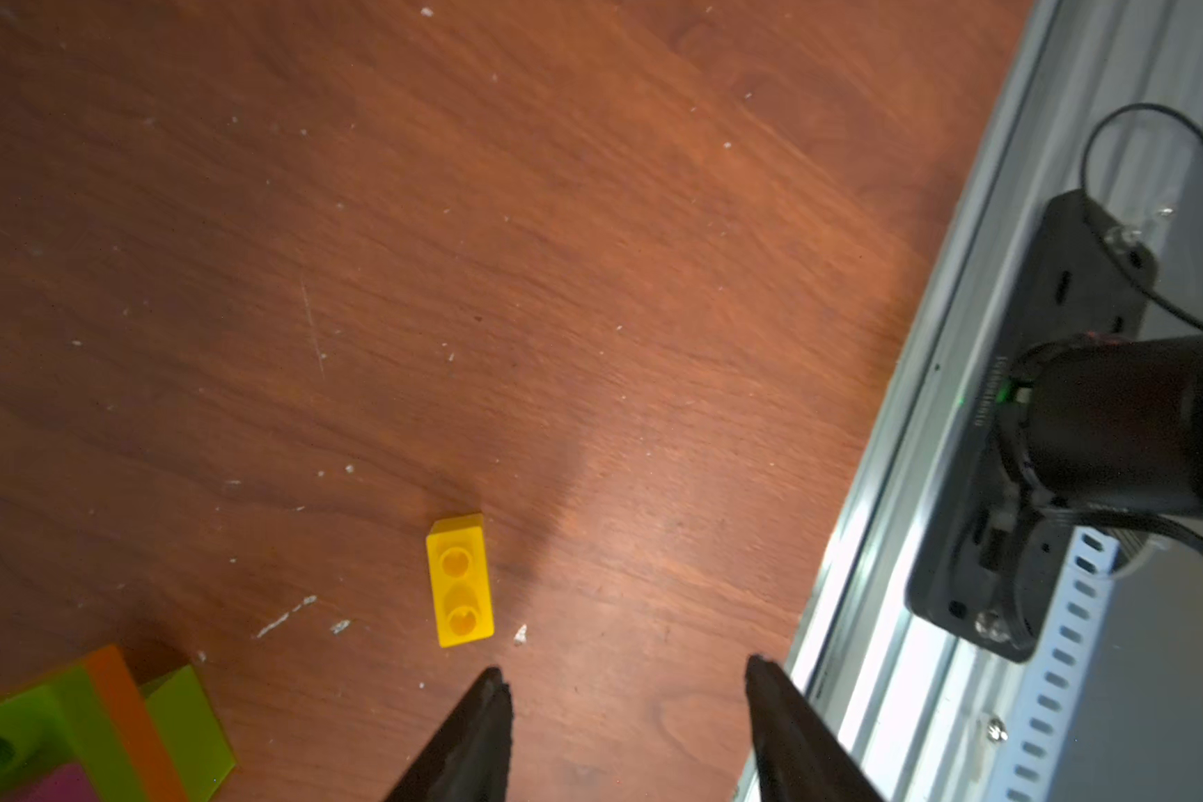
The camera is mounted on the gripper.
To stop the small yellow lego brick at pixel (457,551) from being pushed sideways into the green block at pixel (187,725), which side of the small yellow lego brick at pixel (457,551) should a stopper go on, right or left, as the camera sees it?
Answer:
Left.
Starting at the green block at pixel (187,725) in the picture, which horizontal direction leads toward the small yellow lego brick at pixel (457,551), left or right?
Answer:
Right.
